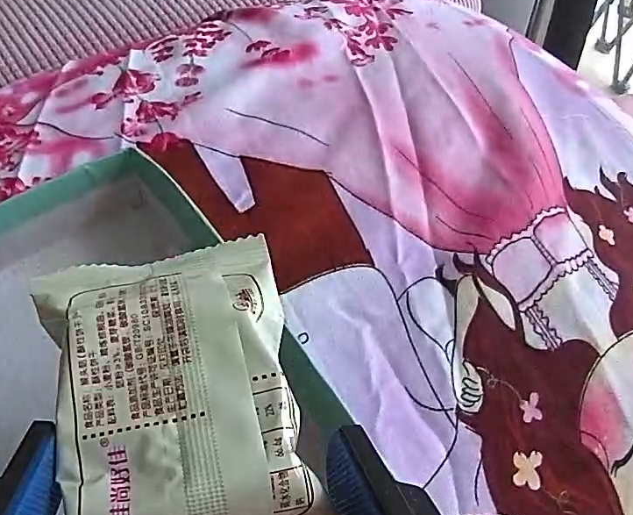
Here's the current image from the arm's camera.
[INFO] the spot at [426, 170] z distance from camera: 25 cm
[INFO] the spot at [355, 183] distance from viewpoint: 24 cm
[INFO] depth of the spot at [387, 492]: 9 cm
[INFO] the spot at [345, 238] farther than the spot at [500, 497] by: 7 cm
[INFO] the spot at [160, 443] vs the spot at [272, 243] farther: the spot at [272, 243]
